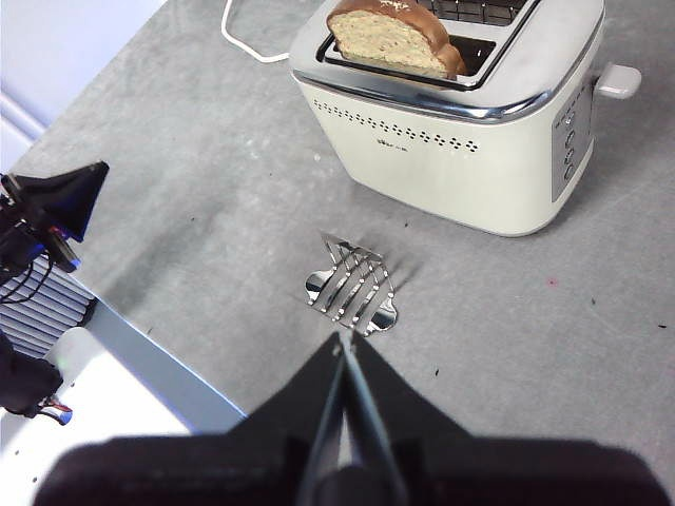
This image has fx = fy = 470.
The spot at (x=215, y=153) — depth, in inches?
26.9 inches

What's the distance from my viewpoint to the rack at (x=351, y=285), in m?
0.502 metres

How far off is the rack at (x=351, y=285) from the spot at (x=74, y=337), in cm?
40.8 centimetres

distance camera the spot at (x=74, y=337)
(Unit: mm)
647 millimetres

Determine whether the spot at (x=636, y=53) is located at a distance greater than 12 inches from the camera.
yes

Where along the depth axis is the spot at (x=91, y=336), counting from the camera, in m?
0.635 metres

